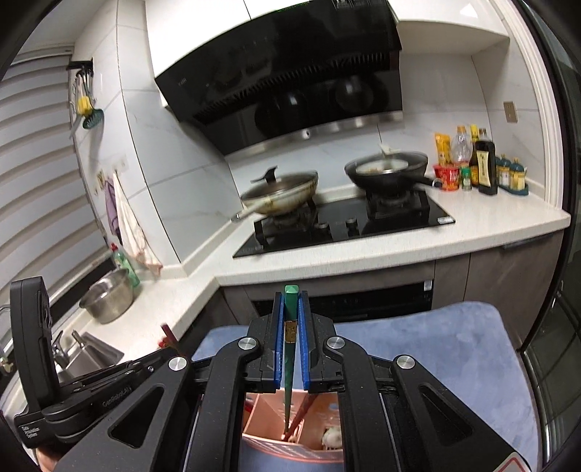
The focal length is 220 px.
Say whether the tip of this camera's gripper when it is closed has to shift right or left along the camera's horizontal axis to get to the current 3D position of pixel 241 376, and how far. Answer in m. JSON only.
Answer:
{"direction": "left", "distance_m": 0.018}

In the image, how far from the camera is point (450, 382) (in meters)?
0.24

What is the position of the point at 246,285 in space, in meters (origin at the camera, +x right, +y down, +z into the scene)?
(-0.149, 0.137, 0.717)

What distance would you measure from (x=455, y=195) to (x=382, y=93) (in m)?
0.51

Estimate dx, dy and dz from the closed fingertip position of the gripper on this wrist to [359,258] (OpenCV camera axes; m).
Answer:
(0.174, 0.001, 0.440)

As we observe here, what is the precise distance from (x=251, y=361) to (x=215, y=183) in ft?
3.51

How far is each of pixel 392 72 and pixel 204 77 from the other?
714 millimetres

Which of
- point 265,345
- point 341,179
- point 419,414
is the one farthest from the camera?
point 341,179

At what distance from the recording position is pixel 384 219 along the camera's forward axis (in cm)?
71.5

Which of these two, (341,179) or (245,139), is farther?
(341,179)

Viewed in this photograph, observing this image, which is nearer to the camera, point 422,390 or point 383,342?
point 422,390

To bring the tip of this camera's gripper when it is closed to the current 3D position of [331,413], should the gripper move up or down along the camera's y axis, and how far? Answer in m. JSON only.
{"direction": "down", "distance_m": 0.171}

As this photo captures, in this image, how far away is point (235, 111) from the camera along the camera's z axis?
0.84 metres

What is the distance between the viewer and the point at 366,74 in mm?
655

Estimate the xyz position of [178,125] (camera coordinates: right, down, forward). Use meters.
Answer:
(-0.490, -0.509, 0.783)

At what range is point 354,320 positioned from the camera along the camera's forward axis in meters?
0.68

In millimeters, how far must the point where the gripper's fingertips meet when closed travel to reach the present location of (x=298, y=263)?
508

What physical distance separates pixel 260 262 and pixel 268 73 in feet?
2.15

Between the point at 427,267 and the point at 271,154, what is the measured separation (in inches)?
35.04

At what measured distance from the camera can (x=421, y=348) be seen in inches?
12.84

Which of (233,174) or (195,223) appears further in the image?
(233,174)

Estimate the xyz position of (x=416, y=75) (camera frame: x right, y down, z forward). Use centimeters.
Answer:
(58.9, -80.0, 71.6)

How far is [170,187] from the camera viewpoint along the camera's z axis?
740 mm

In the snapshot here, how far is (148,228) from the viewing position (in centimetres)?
71.4

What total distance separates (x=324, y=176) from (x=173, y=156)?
0.71 m

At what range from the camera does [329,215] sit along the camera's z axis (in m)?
0.89

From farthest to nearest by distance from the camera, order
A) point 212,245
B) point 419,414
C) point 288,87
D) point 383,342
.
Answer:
point 212,245
point 288,87
point 383,342
point 419,414
